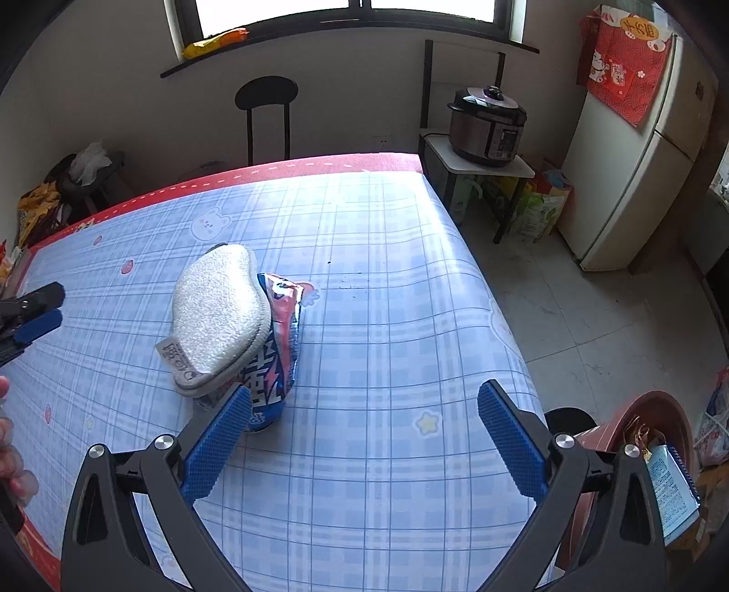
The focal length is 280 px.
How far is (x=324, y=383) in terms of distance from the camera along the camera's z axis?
195 mm

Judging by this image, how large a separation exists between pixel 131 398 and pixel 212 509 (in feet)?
0.43

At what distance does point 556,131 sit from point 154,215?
171.6 cm

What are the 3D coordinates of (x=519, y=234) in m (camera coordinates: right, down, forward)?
(0.790, -0.347, 1.229)

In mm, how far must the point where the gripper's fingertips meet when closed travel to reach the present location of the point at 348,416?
67

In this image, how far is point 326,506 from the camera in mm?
148

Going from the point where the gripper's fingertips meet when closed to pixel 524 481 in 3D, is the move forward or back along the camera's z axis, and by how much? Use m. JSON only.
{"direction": "back", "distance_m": 0.064}

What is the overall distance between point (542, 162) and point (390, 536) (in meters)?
1.72

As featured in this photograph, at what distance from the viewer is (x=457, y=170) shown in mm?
853

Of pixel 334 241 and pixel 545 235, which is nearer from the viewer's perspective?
pixel 334 241

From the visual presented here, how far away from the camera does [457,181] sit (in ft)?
3.47

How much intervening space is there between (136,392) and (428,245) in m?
0.31

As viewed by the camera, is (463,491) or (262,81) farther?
(262,81)

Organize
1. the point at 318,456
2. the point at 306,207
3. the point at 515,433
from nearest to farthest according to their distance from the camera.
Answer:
the point at 515,433, the point at 318,456, the point at 306,207

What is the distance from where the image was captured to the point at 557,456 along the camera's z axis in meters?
0.06

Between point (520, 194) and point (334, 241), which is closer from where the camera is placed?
point (334, 241)

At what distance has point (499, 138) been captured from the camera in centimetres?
74.1

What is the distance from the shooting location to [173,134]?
33.47 inches

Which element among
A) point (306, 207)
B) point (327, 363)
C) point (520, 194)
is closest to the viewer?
point (327, 363)

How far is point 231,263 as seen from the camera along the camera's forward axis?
0.651 ft

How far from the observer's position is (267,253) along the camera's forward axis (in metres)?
0.27

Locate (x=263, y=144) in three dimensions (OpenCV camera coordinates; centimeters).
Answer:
(-43.5, -69.2, 103.0)

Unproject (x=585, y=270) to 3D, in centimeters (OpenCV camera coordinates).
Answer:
(116.0, -16.8, 111.5)

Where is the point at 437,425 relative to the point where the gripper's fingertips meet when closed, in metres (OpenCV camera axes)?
(0.047, 0.042, 0.035)

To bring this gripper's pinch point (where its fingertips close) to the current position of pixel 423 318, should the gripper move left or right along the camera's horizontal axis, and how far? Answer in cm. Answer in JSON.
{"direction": "right", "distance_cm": 4.5}

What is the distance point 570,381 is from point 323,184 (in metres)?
1.12

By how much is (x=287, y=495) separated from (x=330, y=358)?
4.20 inches
